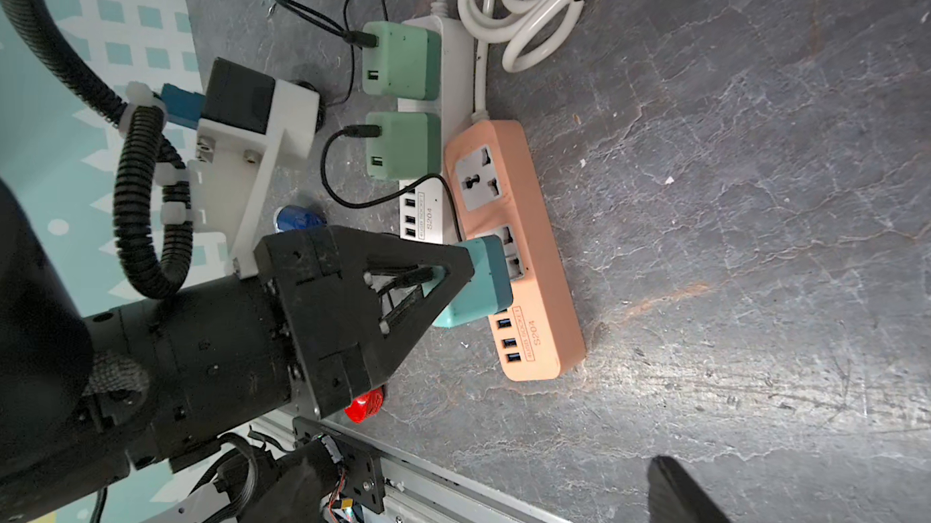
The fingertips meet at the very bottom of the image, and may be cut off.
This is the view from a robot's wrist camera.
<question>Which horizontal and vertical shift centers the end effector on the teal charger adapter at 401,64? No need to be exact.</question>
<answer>Left by 5 centimeters and up by 6 centimeters</answer>
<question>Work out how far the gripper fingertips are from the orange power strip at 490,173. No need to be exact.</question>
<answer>Around 22 centimeters</answer>
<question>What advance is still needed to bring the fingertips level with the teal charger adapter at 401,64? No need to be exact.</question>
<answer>Around 24 centimeters</answer>
